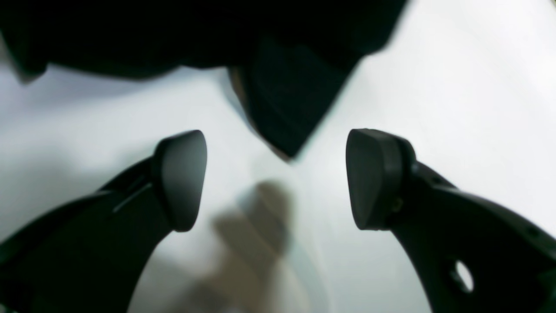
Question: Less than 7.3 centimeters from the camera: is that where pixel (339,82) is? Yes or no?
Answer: no

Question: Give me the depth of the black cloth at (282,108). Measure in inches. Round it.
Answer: 6 inches

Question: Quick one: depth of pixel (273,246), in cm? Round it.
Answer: 14 centimeters

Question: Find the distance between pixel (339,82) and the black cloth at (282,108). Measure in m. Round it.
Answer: 0.05 meters

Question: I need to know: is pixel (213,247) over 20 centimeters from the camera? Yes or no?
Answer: no

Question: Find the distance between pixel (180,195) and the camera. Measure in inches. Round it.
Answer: 3 inches

